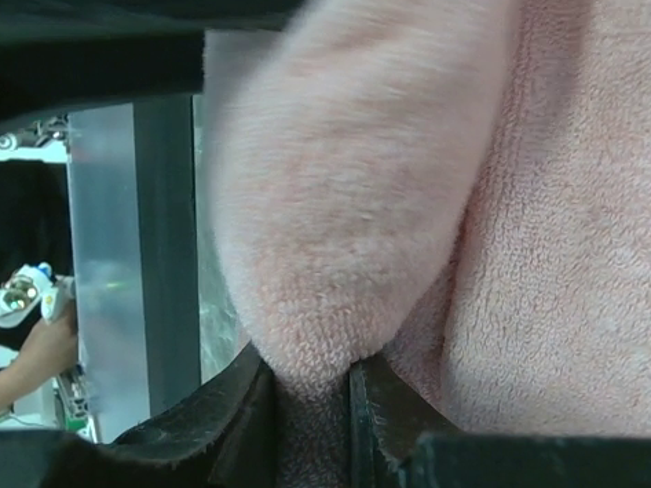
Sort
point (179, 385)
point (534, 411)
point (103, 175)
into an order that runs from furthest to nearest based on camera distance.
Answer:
point (103, 175)
point (179, 385)
point (534, 411)

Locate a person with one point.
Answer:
(24, 368)

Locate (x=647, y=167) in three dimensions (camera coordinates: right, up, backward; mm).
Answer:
(62, 15, -103)

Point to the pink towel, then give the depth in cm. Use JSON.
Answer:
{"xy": [602, 217], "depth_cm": 11.1}

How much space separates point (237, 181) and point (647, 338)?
0.088 metres

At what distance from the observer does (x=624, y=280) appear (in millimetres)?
107

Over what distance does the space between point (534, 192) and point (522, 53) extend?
31 millimetres

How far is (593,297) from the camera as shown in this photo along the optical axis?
0.369 feet

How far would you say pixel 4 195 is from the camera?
102.6 cm

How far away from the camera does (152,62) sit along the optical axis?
0.544 ft

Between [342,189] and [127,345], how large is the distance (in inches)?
18.34

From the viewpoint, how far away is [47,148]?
99.2cm

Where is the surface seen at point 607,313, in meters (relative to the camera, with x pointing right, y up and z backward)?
(0.059, -0.015, -0.110)

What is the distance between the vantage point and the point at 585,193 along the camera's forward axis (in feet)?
0.371

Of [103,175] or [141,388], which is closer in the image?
[141,388]

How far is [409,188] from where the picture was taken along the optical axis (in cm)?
11.4

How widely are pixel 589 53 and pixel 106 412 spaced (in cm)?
67.9

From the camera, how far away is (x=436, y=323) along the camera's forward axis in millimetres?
141

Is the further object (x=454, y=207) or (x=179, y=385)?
(x=179, y=385)
